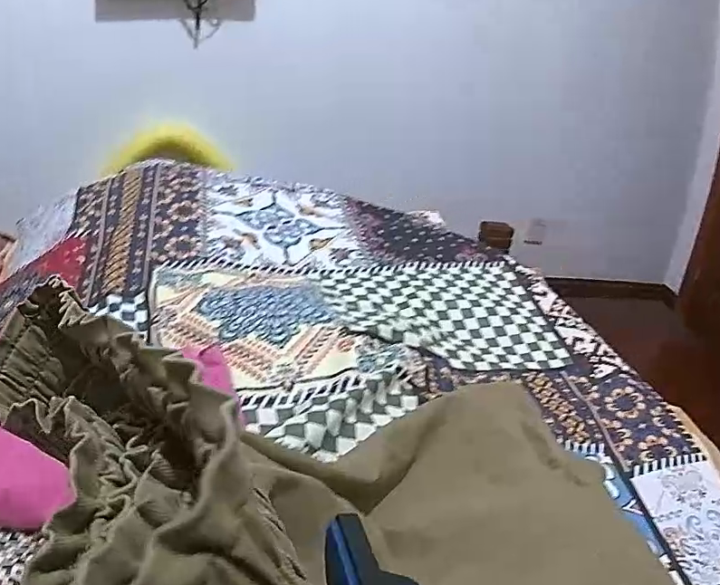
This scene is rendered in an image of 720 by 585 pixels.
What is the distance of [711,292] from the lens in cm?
201.8

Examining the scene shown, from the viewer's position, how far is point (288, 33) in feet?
4.572

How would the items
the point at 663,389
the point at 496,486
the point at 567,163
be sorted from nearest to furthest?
the point at 496,486
the point at 663,389
the point at 567,163

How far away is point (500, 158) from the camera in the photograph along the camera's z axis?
5.826 ft

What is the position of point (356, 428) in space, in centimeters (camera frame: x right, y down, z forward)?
(-0.1, 9.5, 38.5)

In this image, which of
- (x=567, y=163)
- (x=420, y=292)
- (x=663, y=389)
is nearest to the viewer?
(x=420, y=292)

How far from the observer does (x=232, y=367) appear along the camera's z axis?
45.7 centimetres

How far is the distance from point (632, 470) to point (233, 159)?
133.5cm

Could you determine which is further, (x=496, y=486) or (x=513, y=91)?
(x=513, y=91)

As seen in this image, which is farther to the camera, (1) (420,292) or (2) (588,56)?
(2) (588,56)

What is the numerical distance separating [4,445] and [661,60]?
228.8 cm

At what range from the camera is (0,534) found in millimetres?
293

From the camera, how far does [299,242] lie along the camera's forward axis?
2.316ft

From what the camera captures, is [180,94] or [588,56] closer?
[180,94]

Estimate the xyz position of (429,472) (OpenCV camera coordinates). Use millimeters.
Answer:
(45, 108, 329)

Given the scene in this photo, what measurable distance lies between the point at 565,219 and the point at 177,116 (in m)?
1.384

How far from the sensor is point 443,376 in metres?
0.498

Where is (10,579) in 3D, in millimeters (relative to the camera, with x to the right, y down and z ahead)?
(-200, 164, 245)

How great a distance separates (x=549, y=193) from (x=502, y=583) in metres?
1.833

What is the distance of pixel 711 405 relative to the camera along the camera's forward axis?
5.290 ft

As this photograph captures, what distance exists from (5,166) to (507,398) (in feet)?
4.694

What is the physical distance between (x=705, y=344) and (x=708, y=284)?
0.249 m

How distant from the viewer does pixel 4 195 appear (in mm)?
1302
